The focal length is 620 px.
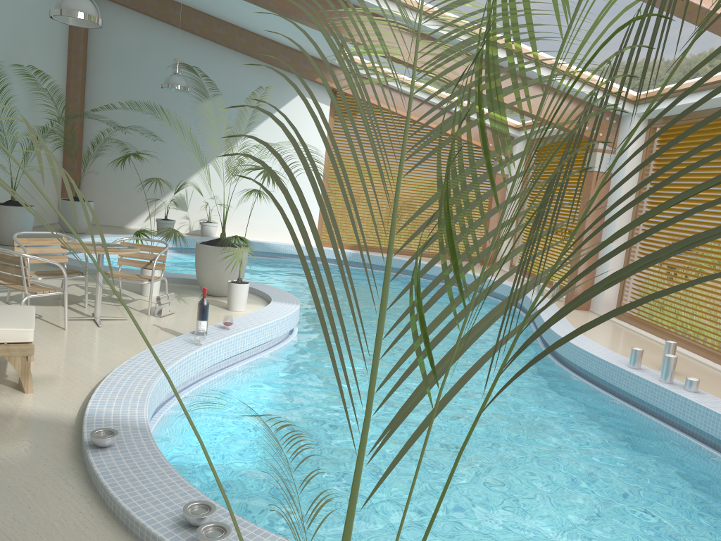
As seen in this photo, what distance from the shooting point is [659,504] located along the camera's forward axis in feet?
13.4

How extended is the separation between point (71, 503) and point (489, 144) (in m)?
13.0

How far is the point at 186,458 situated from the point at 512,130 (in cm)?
1195

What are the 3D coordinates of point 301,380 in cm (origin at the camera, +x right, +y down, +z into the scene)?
(-55, 102, 576)

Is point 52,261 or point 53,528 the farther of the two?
point 52,261

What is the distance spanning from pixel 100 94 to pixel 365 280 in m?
7.31

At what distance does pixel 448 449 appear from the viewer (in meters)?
4.58

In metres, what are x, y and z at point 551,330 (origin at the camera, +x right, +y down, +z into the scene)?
(2.38, 0.74, 7.76)

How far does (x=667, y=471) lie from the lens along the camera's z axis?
15.2 ft

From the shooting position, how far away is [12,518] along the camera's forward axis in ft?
8.84

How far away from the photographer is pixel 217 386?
536 centimetres

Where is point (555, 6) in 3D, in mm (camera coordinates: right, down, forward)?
(146, -197, 468)

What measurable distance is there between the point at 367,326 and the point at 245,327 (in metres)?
2.49

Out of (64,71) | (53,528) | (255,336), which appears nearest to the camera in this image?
(53,528)

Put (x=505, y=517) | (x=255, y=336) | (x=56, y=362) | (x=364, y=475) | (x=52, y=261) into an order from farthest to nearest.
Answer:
1. (x=255, y=336)
2. (x=52, y=261)
3. (x=56, y=362)
4. (x=364, y=475)
5. (x=505, y=517)

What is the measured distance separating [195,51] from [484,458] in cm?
1216

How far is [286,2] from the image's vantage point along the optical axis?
8.90 metres

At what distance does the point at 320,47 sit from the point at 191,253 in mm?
5032

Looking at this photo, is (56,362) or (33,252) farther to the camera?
(33,252)

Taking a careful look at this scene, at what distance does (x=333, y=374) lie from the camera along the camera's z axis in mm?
6059

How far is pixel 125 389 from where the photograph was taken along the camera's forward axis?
4128 mm

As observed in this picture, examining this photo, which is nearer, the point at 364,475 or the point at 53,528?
the point at 53,528

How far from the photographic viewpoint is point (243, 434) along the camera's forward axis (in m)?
4.45
